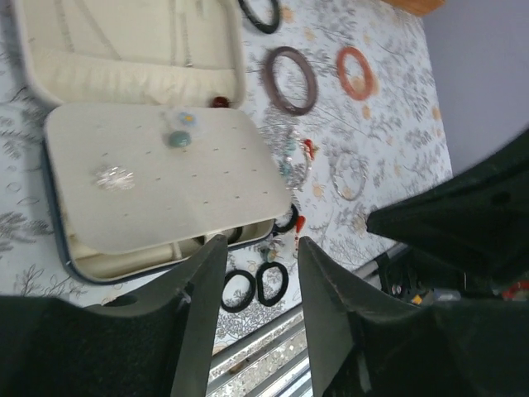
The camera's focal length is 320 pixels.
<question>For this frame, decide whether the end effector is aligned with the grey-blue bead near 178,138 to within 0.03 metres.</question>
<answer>no</answer>
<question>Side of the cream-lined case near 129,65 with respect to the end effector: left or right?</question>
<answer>left</answer>
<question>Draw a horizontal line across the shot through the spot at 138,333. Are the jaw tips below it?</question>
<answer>no</answer>
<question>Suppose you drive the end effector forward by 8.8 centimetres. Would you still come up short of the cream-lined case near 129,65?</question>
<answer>yes</answer>
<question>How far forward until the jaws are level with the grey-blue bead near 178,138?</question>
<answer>around 89 millimetres</answer>
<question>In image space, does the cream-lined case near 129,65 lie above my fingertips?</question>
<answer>yes</answer>
